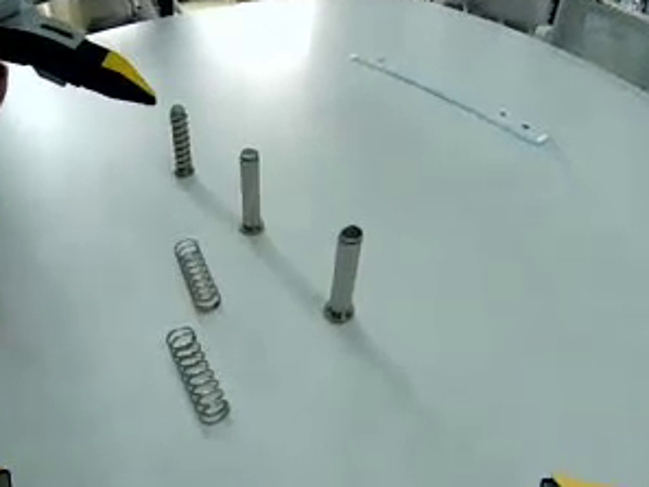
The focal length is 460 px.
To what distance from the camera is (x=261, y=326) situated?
9.78 inches

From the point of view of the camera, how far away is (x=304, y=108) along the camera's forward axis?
1.551 ft

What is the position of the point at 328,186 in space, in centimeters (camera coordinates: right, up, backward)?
(0.4, 4.4, -36.0)

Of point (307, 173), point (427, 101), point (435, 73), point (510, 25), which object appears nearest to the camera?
point (307, 173)

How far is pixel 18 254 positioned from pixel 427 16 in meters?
0.97

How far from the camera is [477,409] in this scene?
218 millimetres

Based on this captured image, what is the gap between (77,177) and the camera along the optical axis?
1.146 ft

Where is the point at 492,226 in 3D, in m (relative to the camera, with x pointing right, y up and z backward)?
(0.130, 0.014, -0.341)

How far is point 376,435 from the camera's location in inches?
8.03

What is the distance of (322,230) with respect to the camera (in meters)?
0.32

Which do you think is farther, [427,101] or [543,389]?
[427,101]

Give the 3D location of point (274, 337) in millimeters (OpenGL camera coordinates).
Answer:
(-26, -50, -243)

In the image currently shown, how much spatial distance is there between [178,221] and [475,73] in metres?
0.52

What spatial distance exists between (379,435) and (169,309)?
0.14 metres

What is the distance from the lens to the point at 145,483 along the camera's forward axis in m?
0.17

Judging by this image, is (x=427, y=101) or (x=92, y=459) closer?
(x=92, y=459)

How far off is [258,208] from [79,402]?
0.17 m

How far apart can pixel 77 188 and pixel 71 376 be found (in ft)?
0.61

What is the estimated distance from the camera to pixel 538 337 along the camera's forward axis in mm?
258

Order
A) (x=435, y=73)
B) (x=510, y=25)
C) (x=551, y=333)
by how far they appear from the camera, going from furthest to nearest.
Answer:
(x=510, y=25)
(x=435, y=73)
(x=551, y=333)

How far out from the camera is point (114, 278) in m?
0.26

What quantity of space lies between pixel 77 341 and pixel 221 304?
0.09m

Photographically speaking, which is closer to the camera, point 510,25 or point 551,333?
point 551,333
